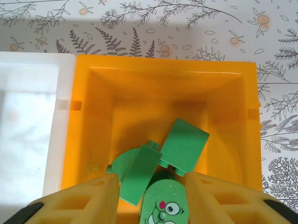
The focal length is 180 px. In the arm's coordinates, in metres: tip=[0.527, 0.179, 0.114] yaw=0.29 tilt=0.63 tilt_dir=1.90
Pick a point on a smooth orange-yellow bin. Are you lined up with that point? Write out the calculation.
Smooth orange-yellow bin: at (161, 63)
Spot straight below the gripper: (153, 173)
Offset right in the picture ≈ 0.007 m
Offset up in the picture ≈ 0.071 m
Picture right, in the arm's axes = (cos(yaw), sin(yaw)) = (cos(0.29), sin(0.29)) = (0.958, 0.286)
Picture up, in the arm's axes = (-sin(yaw), cos(yaw)) = (-0.286, 0.958)
Move = offset right × picture right + offset up × picture up = 0.007 × (0.958, 0.286) + 0.071 × (-0.286, 0.958) = (-0.014, 0.070) m
Target = tip + move = (0.527, 0.179) + (-0.014, 0.070) = (0.513, 0.249) m
Distance to move = √((-0.014)² + 0.070²) = 0.071 m
Lined up (within 0.02 m)? 0.071 ≥ 0.02, so no
